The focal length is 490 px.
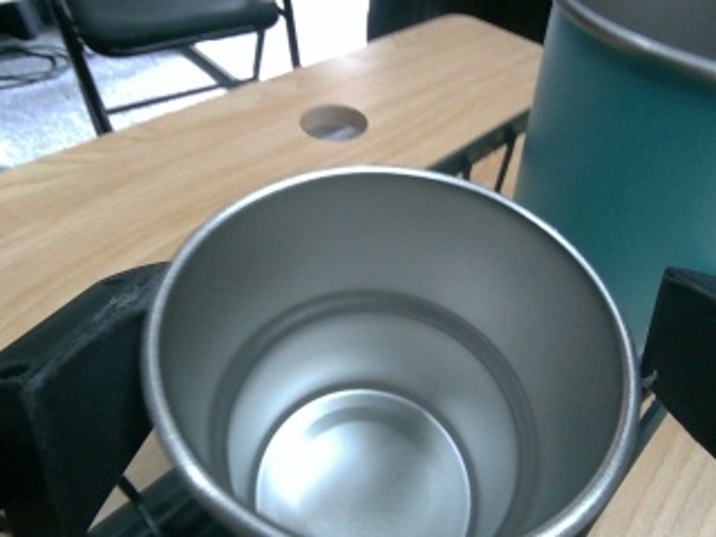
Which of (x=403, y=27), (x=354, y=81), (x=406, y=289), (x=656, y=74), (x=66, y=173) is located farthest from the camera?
(x=403, y=27)

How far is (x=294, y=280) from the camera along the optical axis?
113 mm

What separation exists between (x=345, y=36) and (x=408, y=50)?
5.062 feet

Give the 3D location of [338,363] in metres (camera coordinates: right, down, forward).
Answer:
(-0.004, 0.022, 0.113)

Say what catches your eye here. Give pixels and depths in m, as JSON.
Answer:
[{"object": "cup", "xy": [385, 370], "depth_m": 0.115}]

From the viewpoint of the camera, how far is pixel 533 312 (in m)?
0.103

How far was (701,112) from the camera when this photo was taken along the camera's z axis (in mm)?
91

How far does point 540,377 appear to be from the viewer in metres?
0.102

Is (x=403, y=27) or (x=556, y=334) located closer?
(x=556, y=334)

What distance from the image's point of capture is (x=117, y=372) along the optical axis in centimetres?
7.1

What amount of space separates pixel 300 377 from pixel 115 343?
4.8cm

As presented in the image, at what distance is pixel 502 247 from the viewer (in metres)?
0.105

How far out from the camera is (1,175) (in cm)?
30.1

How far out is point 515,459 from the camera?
0.351 feet

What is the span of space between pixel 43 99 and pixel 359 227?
5.701 ft

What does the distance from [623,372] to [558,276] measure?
0.031 m

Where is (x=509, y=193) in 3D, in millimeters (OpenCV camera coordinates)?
(98, -48, 312)

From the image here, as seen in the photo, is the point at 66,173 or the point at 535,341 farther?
the point at 66,173
